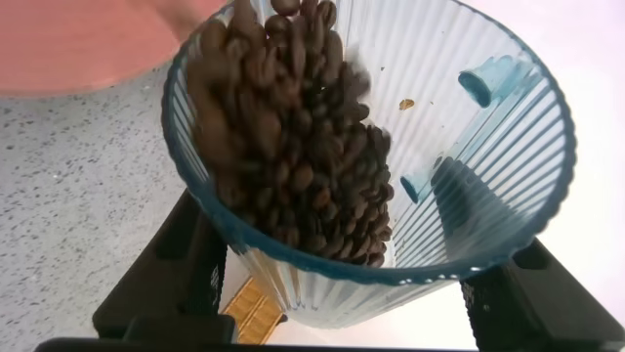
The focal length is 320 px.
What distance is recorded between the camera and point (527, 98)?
0.097 meters

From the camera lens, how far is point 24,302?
8.61 inches

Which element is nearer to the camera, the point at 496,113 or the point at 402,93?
the point at 496,113

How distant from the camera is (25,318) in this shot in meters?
0.227

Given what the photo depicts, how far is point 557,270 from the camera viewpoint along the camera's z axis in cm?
8.0

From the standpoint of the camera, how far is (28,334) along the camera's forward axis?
0.240m

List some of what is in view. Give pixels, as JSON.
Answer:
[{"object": "cup", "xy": [293, 147]}]

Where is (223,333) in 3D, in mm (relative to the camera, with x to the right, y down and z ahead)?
(-17, 30, 62)

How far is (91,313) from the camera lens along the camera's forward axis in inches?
11.78

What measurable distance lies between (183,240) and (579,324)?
0.314ft

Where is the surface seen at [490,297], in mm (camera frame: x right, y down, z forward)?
(49, 32, 85)

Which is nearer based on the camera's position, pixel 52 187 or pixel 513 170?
pixel 513 170

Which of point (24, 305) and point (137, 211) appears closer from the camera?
point (24, 305)

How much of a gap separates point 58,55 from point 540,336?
146mm

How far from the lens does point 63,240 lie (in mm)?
220

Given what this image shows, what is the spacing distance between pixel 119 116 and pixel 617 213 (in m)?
0.600

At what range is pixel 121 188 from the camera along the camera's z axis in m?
0.243
